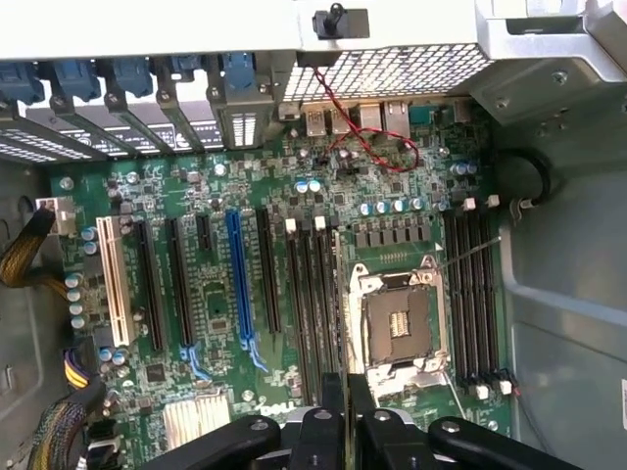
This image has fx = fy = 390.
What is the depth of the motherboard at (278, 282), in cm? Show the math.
Real size ≈ 31.8 cm
Edges: (70, 302), (497, 263)
Size in the image = sqrt((497 - 70)^2 + (302 - 263)^2) = 429 px
Distance from the camera = focal length * real size / size in the image = 390 * 31.8 / 429 = 28.9 cm
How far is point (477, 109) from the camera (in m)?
0.29
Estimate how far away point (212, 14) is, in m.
0.12
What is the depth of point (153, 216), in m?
0.27
